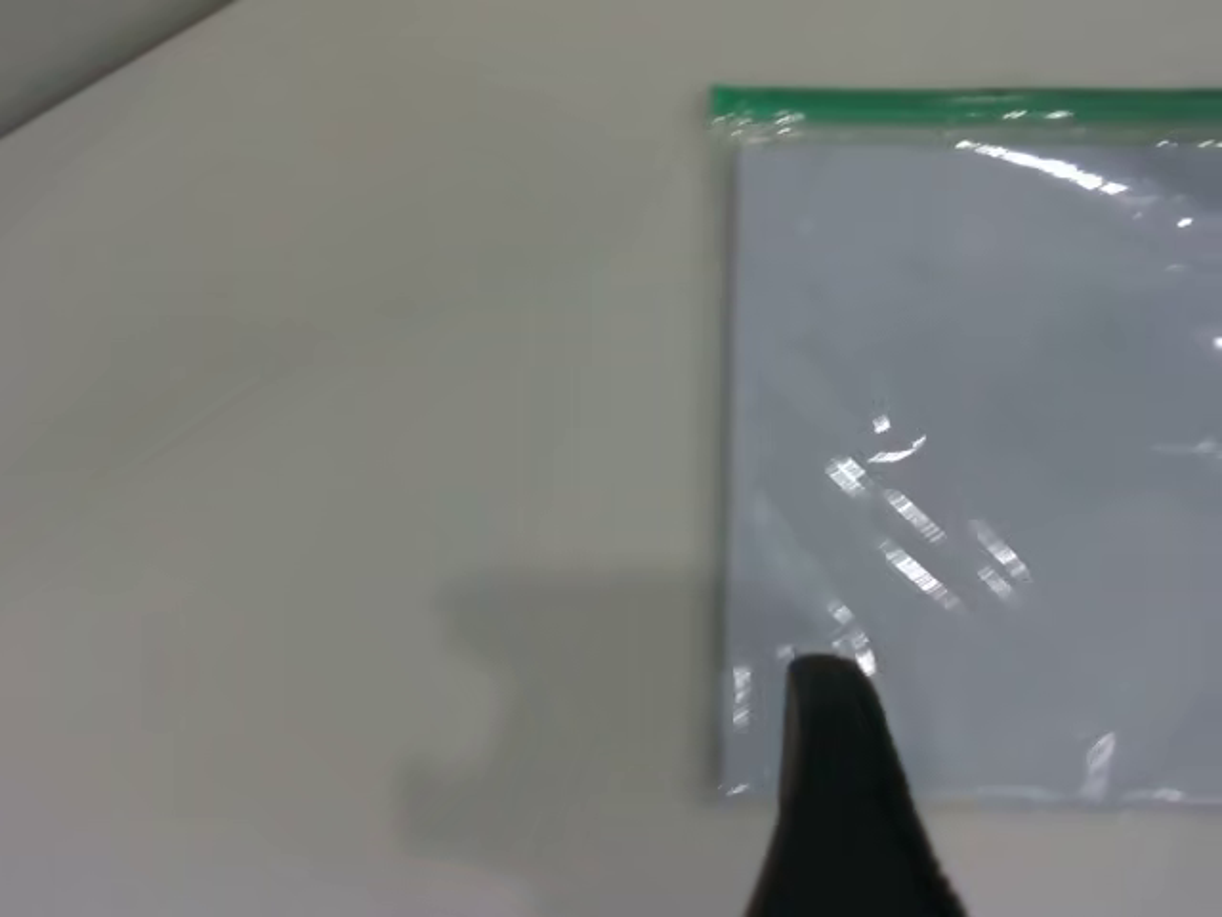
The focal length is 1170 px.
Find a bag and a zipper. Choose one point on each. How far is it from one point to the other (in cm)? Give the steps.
Bag: pixel (974, 438), depth ≈ 39.0 cm
Zipper: pixel (955, 104), depth ≈ 40.3 cm
Difference in the image plane ≈ 11.5 cm
Depth difference = 40.3 - 39.0 = 1.3 cm
Straight-line distance = √(difference in the image plane² + depth difference²) = √(11.5² + 1.3²) = 11.6 cm
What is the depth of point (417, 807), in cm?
37.8
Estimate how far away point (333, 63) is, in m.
0.422
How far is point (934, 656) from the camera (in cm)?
38.1
